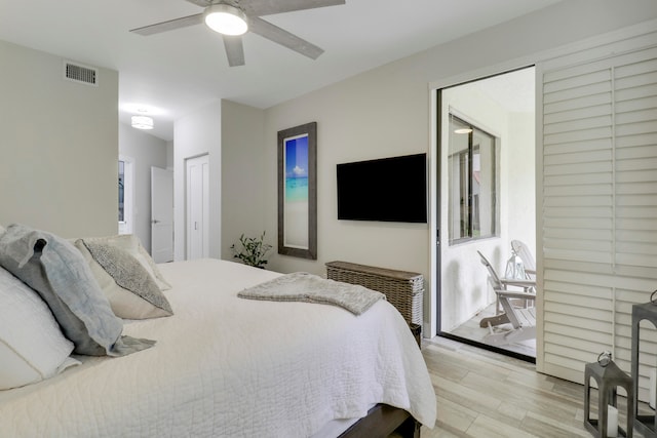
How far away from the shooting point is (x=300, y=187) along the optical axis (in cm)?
421

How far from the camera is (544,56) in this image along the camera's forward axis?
2.28 meters

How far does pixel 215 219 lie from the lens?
4.36 m

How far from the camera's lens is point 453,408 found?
191 cm

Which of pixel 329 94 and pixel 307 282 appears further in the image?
pixel 329 94

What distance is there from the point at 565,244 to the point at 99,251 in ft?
8.98

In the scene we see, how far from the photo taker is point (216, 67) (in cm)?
334

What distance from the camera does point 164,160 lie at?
664 cm

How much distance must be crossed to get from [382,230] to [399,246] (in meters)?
0.26

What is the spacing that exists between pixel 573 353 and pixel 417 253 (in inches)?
52.4

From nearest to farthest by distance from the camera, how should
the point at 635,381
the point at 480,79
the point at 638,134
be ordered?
the point at 635,381 → the point at 638,134 → the point at 480,79

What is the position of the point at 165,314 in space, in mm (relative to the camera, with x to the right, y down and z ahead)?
(-692, 406, 1362)

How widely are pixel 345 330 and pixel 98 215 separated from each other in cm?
331

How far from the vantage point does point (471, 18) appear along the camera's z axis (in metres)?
2.47

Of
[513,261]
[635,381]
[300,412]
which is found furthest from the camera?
[513,261]

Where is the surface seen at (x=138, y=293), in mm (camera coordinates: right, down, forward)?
(-788, 310, 1324)

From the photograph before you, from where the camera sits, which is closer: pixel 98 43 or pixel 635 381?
pixel 635 381

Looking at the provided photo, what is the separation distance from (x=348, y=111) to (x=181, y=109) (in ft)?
8.64

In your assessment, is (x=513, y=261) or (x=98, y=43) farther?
(x=513, y=261)

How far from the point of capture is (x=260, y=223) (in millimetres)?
4672

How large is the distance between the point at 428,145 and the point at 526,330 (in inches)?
72.1

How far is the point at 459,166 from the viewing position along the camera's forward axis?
338cm

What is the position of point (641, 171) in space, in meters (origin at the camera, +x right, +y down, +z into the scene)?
(1.89, -0.29, 1.93)
